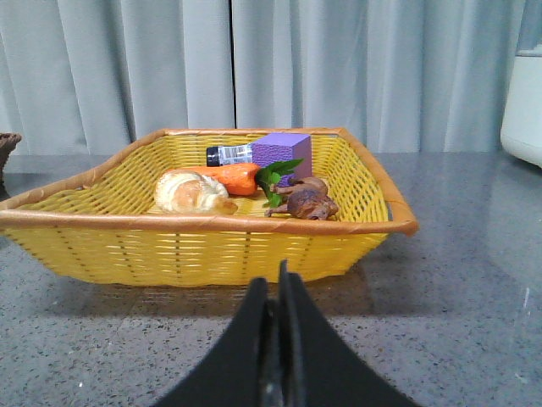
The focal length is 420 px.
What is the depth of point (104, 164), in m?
0.470
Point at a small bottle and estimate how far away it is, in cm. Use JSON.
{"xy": [218, 154], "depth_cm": 57.1}
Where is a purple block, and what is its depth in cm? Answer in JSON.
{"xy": [273, 147], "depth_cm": 52.5}
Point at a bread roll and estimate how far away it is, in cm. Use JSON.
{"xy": [183, 191], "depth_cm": 42.6}
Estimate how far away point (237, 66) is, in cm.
73.1
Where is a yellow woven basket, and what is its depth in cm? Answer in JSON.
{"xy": [91, 225], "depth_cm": 26.2}
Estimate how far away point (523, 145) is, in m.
0.616
